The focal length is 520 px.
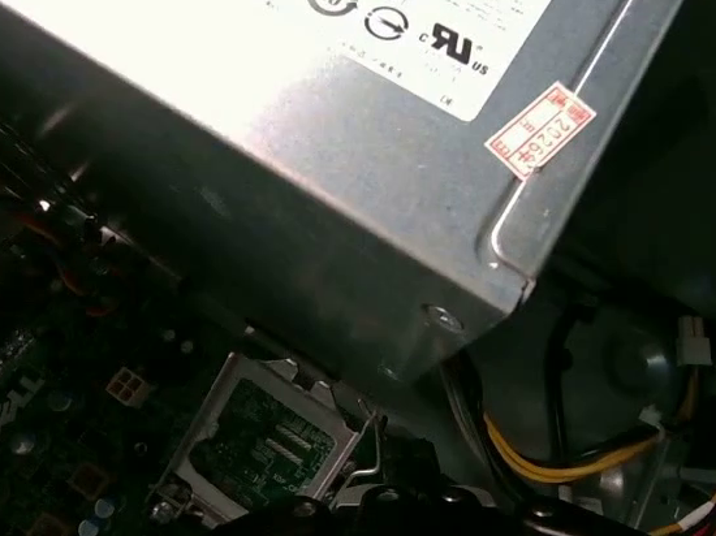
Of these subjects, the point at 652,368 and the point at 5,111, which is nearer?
the point at 5,111

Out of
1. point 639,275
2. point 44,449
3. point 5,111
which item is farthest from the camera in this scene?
point 639,275

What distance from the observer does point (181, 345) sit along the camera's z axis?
184 mm

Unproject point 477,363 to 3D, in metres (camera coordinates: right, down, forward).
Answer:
(0.048, 0.039, 0.208)

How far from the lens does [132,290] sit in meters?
0.197

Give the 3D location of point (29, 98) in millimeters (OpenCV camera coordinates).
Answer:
(-65, -34, 103)

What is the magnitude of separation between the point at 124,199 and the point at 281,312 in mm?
53

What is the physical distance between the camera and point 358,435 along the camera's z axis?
185mm

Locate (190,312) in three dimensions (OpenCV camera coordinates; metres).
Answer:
(-0.063, 0.017, 0.197)

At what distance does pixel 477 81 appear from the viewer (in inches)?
2.58

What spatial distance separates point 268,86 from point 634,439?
13.8 cm

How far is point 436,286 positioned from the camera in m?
0.061

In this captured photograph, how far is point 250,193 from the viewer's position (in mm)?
72

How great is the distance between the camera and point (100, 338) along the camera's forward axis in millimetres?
191

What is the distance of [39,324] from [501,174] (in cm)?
18.9

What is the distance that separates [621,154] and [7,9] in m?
0.156

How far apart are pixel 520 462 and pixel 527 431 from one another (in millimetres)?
48

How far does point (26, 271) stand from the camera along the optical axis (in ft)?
0.601

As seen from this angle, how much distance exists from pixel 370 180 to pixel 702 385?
19.7 centimetres

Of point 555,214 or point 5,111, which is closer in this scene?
point 555,214

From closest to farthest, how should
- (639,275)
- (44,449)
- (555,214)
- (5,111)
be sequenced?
(555,214)
(5,111)
(44,449)
(639,275)

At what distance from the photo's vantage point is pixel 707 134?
0.435 ft

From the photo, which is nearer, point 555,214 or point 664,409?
point 555,214
